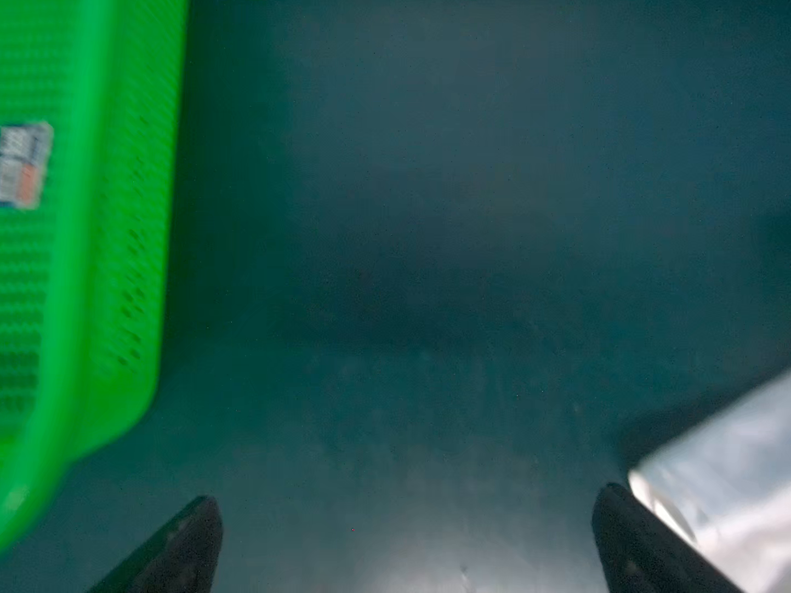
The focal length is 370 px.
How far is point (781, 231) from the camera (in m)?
0.211
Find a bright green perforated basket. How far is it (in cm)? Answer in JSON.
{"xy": [32, 29], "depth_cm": 25.1}
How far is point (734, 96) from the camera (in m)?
0.228
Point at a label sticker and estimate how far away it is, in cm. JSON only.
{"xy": [25, 142], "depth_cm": 23.6}
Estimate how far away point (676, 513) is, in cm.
18.7
